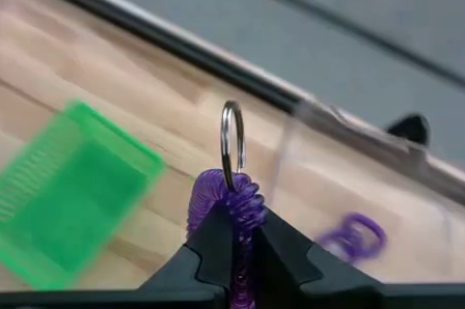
In the real world, how wide is the green basket? Answer in a sentence.
I'd put it at 6.0in.

Which object has the greater depth, the purple keychain or the green basket? Answer in a sentence.
It's the green basket.

